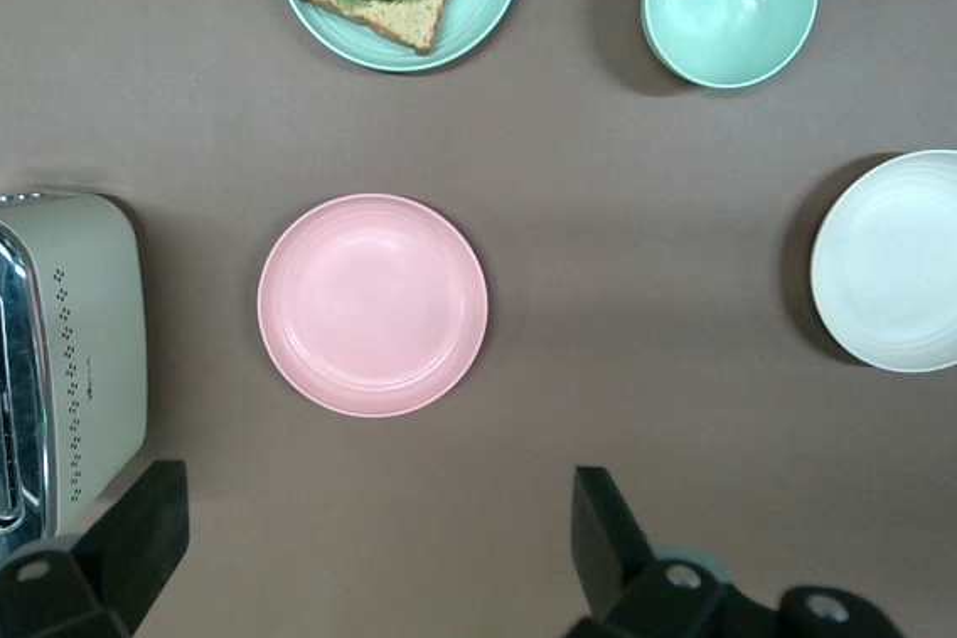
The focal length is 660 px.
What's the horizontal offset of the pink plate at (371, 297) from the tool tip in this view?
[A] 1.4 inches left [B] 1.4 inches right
[A] 1.4 inches left
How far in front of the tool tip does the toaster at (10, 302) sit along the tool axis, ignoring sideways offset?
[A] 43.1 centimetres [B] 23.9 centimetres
[B] 23.9 centimetres
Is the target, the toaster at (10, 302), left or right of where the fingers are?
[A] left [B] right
[A] left
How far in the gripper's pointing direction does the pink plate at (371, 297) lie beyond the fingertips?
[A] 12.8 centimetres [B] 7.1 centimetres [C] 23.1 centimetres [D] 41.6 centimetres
[D] 41.6 centimetres
